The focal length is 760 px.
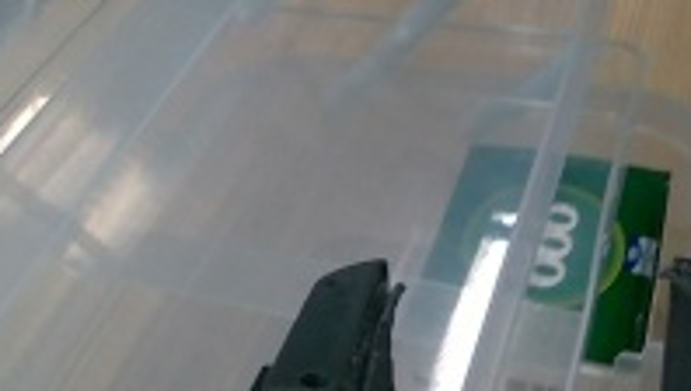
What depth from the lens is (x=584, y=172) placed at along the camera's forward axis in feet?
0.87

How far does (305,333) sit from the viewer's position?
8.4 cm

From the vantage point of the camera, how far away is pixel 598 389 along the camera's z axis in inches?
8.74

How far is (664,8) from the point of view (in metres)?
0.43

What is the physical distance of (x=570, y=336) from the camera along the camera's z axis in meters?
0.23

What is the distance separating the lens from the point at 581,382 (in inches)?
8.91

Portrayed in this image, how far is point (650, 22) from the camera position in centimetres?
42.9
